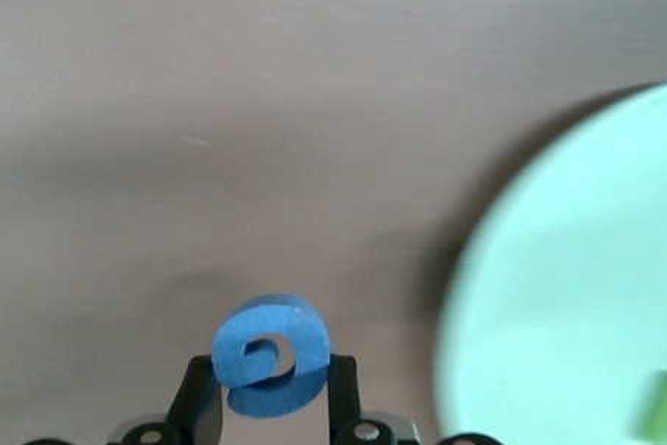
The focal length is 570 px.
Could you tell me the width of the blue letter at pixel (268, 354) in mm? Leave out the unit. 31
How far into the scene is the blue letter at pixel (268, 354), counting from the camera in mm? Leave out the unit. 149
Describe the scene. A black gripper holds a blue, curled piece shaped like a letter e above a smooth grey surface. On the right is part of a round, mint-green plate, with a blurry bright green item at its edge.
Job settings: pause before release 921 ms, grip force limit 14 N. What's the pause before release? 921 ms
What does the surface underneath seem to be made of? It looks like smooth, greyish metal, perhaps brushed steel.
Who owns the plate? The photo doesn't show who owns the plate, so I can't tell.
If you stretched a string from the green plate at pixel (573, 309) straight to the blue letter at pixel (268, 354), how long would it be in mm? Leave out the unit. 130
